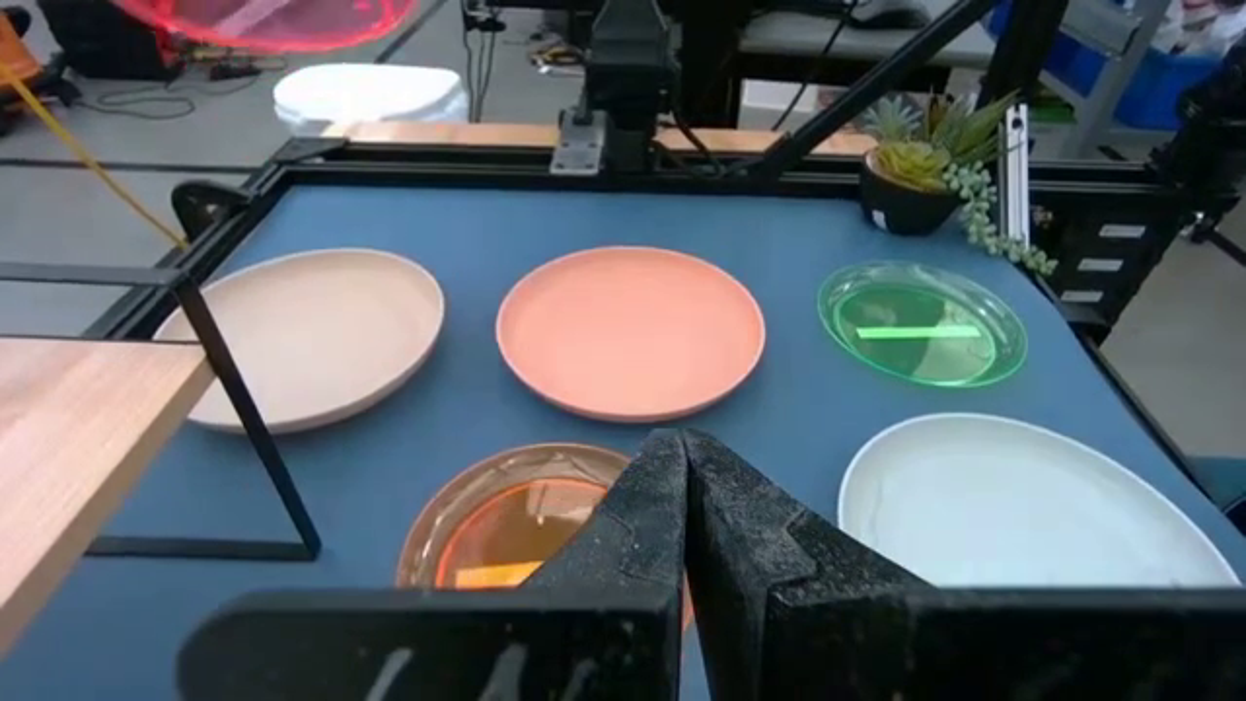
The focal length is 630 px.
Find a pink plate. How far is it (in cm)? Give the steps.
Location: (629, 322)
Endpoints: (497, 334), (764, 334)
Apparent size = 764 - 497 = 267 px
True size ~ 19.4 cm
Depth = focal length * true size / apparent size = 630 * 19.4 / 267 = 45.8 cm
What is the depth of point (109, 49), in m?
3.470
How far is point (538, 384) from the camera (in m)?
0.431
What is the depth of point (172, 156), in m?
2.904
